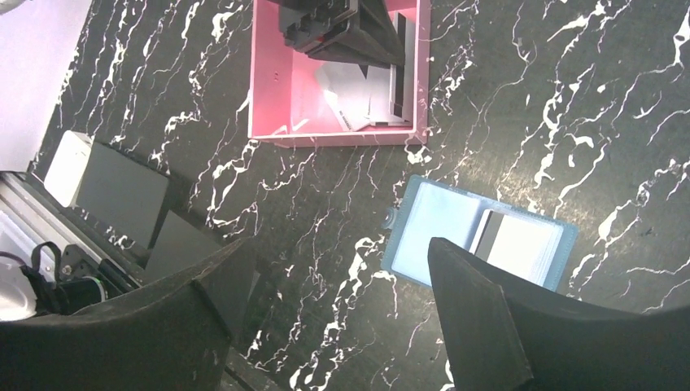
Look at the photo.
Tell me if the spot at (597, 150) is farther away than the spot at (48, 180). nope
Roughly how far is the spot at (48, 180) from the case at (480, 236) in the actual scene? approx 63.6 centimeters
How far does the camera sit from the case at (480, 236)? The depth is 33.1 centimeters.
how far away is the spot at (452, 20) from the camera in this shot That's 35.8 centimeters.
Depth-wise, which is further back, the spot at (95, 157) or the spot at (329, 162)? The spot at (95, 157) is more distant.
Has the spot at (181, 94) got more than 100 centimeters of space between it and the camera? nope
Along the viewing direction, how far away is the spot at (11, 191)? It's roughly 62.1 centimeters from the lens.
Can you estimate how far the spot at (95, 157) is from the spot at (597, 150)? My estimate is 61.8 centimeters.
